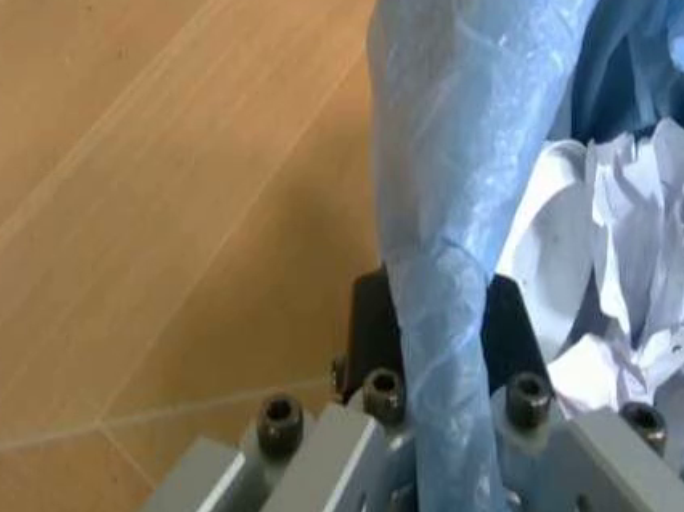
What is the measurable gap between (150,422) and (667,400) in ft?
1.09

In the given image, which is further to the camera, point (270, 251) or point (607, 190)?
point (270, 251)

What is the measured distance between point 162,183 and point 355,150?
16.5cm

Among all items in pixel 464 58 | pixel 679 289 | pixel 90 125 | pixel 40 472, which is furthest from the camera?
pixel 90 125

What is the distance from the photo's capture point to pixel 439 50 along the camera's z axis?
105mm

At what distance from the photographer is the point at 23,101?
0.46 meters

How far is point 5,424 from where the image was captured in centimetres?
37.8

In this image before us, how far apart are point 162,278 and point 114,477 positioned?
0.11 meters

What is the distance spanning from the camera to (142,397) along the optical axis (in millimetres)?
389

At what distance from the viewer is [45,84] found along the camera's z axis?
1.533 ft

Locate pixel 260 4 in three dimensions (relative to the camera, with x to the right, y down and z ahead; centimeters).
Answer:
(-7.8, -18.4, 51.2)

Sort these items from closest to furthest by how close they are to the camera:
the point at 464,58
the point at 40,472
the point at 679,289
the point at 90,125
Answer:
the point at 464,58
the point at 679,289
the point at 40,472
the point at 90,125

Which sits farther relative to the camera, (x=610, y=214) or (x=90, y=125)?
(x=90, y=125)

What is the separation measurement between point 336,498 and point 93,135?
0.45 meters

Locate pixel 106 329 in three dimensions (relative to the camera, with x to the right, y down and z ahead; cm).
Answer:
(-17.6, 4.2, 40.3)

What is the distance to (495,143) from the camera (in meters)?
0.10

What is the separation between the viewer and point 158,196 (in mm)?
440

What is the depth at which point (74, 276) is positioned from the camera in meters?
0.41

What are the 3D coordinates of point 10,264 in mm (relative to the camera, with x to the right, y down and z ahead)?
(-253, 5, 415)

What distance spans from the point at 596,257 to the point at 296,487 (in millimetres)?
140

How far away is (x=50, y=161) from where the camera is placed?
445 millimetres

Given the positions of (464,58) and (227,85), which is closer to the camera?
(464,58)
